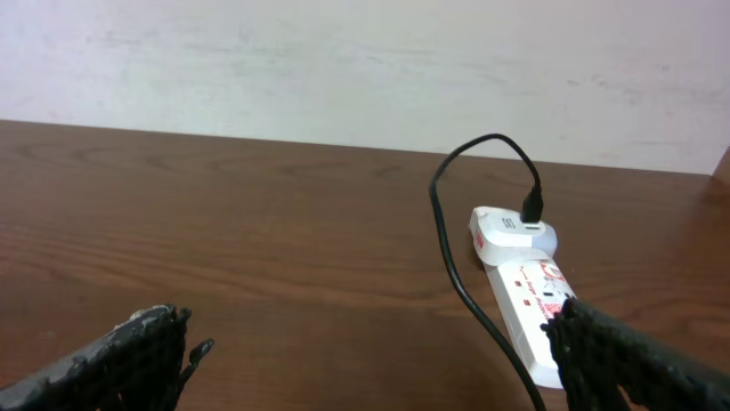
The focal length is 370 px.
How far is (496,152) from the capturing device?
60.3 cm

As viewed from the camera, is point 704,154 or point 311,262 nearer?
point 311,262

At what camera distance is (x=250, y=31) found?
0.527 m

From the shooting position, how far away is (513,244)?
328 millimetres

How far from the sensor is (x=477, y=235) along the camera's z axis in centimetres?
35.2

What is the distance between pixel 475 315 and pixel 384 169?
0.902 feet

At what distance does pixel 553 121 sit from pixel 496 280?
1.187 ft

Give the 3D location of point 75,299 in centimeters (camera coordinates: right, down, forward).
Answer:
(-23.6, 7.9, 30.2)

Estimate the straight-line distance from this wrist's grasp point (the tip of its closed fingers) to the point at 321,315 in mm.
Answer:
219

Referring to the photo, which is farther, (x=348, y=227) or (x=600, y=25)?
(x=600, y=25)

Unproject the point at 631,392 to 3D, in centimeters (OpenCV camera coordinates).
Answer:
(4.6, 3.2, 6.2)

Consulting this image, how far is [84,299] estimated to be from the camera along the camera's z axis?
0.992ft

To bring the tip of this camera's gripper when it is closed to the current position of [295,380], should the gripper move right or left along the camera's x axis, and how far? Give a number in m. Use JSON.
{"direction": "left", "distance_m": 0.045}

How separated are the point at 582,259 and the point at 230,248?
0.367m

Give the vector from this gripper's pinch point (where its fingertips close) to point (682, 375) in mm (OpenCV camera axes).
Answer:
(52, -7, -36)

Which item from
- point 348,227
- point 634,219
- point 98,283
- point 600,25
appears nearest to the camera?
point 98,283

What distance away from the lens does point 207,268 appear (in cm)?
34.2

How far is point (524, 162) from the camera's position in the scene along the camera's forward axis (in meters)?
0.577

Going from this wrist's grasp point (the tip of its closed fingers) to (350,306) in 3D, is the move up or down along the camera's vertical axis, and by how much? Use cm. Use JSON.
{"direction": "down", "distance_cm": 5.2}

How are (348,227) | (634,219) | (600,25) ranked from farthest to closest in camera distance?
(600,25)
(634,219)
(348,227)

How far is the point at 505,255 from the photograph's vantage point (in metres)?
0.332

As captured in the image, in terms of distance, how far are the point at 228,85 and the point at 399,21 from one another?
10.73 inches

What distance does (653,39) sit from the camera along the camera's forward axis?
1.673 feet

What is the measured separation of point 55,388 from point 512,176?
55.0 cm

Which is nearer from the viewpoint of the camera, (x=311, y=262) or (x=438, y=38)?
(x=311, y=262)

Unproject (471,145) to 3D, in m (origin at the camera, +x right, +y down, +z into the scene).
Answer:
(0.174, -0.092, 0.584)

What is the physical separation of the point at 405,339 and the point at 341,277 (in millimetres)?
85
